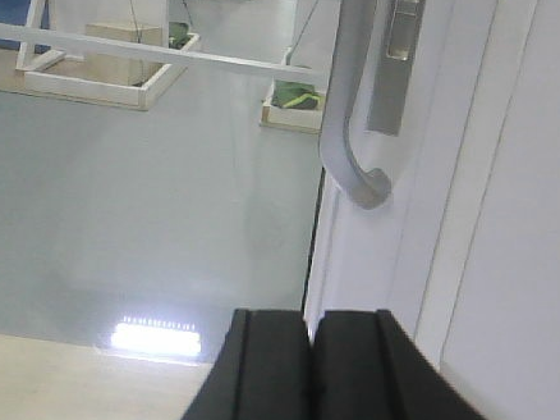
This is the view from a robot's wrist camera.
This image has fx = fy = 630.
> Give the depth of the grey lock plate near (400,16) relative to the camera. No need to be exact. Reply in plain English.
Seen from the camera, the grey lock plate near (400,16) lies at a depth of 48 cm.
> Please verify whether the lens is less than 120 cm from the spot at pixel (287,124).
Yes.
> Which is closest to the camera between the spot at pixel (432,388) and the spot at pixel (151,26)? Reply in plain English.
Of the spot at pixel (432,388) and the spot at pixel (151,26), the camera is closer to the spot at pixel (432,388).
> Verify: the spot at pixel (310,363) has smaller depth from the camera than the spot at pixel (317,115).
Yes.
